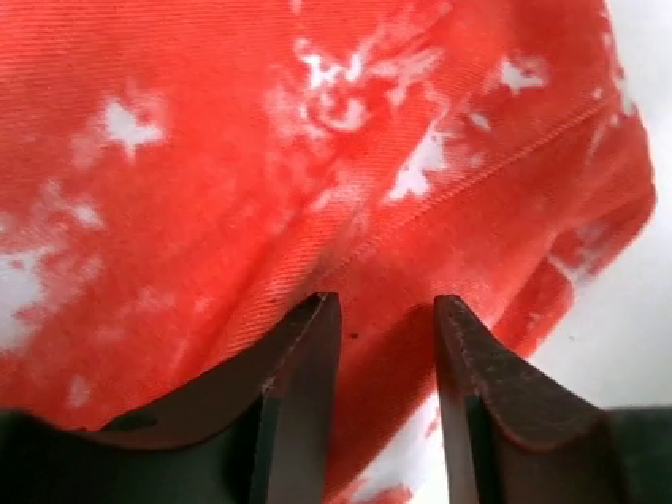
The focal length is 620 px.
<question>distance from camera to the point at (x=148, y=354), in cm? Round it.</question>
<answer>13</answer>
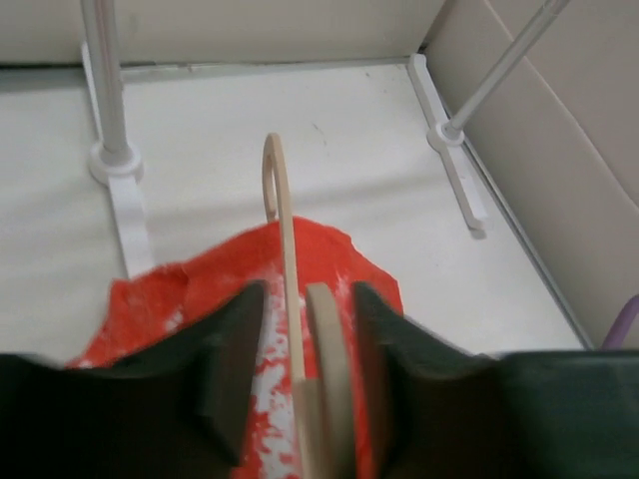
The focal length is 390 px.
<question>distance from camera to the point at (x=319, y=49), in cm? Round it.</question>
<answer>69</answer>
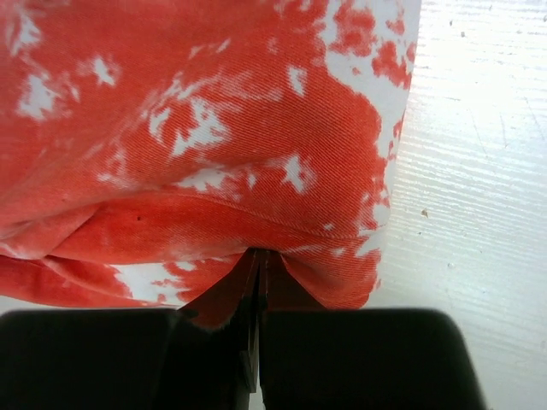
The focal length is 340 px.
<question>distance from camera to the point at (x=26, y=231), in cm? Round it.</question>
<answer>17</answer>
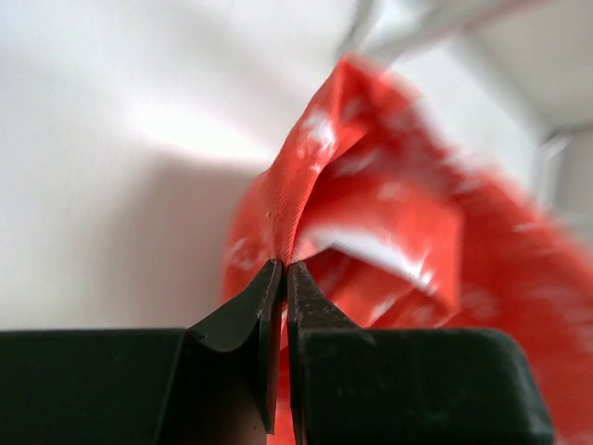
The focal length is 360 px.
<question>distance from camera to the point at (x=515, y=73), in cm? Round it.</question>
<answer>66</answer>
